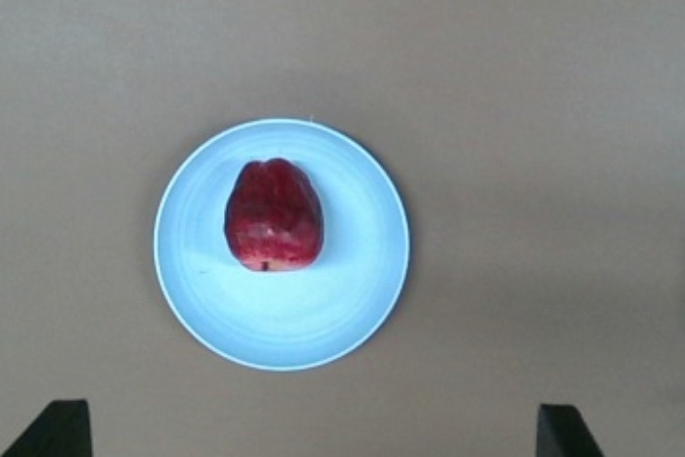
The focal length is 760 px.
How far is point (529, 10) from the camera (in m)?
0.603
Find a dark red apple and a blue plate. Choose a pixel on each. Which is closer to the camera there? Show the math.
Dark red apple: pixel (274, 223), depth ≈ 53.8 cm
Blue plate: pixel (301, 319), depth ≈ 61.1 cm
Compare the depths: 53.8 < 61.1
Closer: dark red apple
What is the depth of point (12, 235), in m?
0.612
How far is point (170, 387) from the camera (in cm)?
62.4
